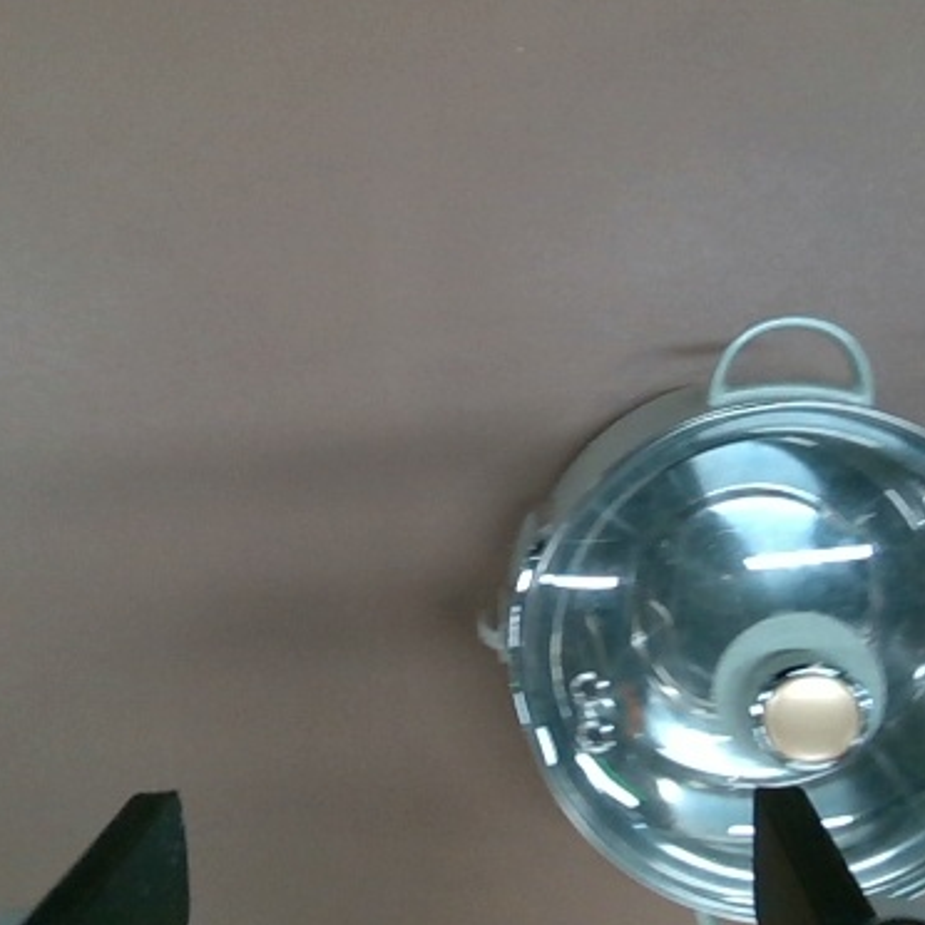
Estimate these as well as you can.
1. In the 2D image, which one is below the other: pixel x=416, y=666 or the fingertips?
the fingertips
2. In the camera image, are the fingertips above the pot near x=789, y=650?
no
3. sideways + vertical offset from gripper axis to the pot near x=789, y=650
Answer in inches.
right by 4.6, then down by 1.8
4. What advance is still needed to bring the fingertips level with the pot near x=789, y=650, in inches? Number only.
8.7
